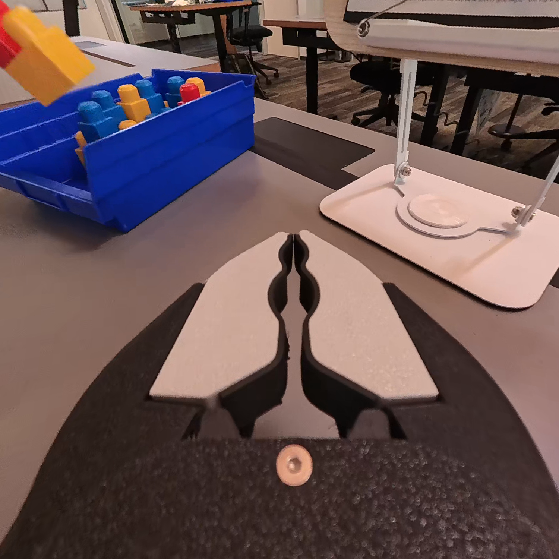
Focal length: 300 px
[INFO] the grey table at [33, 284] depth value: 0.30 metres
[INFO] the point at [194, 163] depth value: 0.38 metres
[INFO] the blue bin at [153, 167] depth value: 0.33 metres
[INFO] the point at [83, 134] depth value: 0.39 metres
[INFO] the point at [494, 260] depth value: 0.26 metres
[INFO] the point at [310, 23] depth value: 1.60 metres
